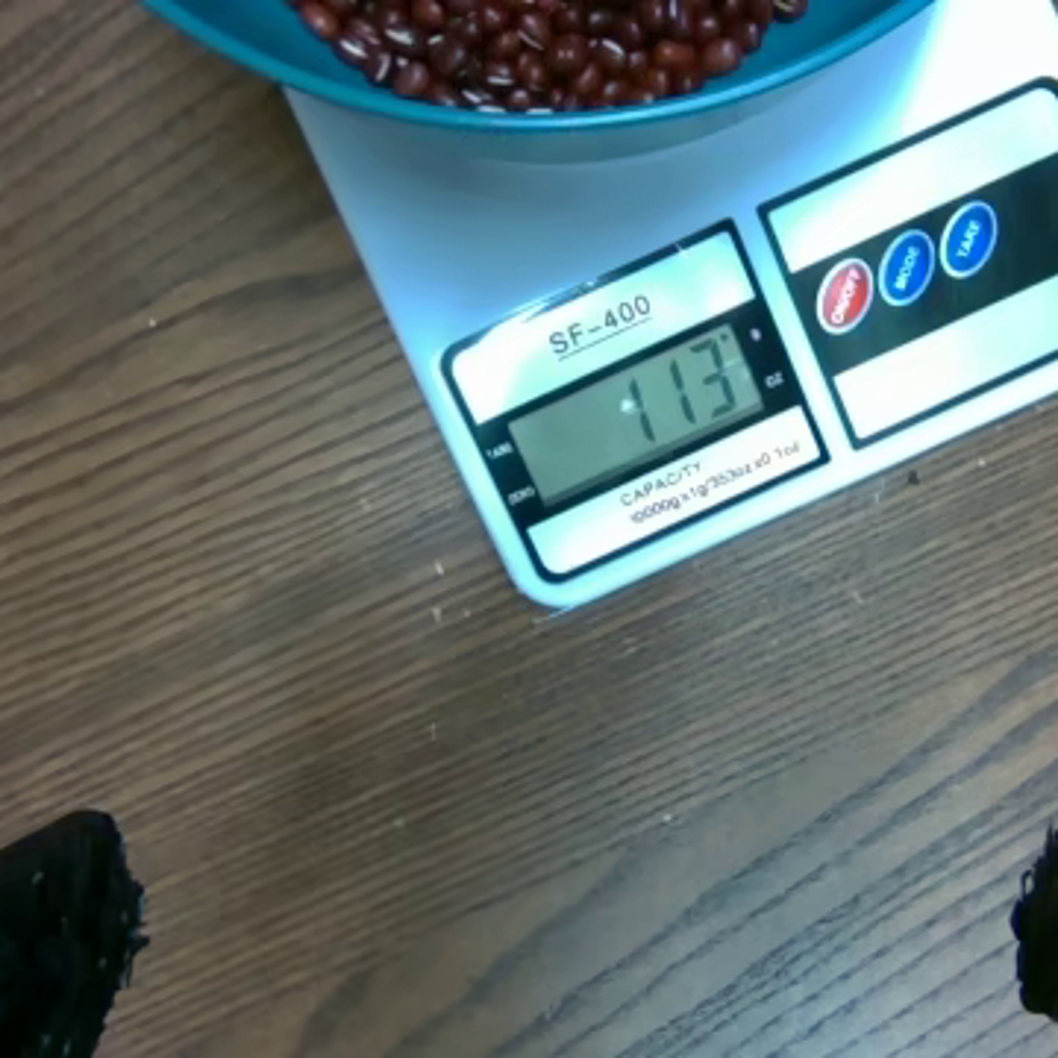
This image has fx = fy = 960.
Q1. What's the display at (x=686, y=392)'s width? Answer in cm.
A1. approximately 1.9 cm

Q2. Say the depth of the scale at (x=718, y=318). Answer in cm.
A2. approximately 20.3 cm

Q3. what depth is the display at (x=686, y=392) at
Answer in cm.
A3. approximately 20.5 cm

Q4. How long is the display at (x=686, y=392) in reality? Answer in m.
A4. approximately 0.051 m

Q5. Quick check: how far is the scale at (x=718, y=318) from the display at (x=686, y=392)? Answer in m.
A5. approximately 0.017 m

